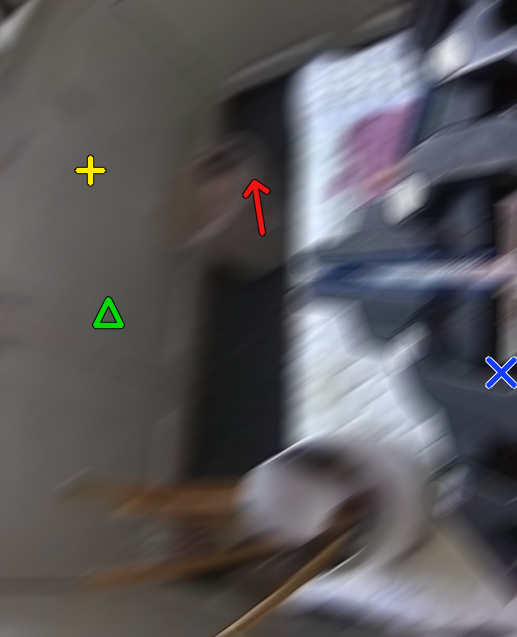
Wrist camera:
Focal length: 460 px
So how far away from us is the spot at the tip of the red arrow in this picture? approximately 89.4 centimeters
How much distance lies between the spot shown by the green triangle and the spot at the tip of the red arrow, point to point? approximately 39.4 centimeters
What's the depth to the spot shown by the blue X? approximately 6.6 centimeters
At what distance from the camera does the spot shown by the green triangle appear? approximately 88.6 centimeters
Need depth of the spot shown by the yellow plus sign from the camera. approximately 87.1 centimeters
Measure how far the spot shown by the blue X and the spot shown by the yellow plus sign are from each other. approximately 94.6 centimeters
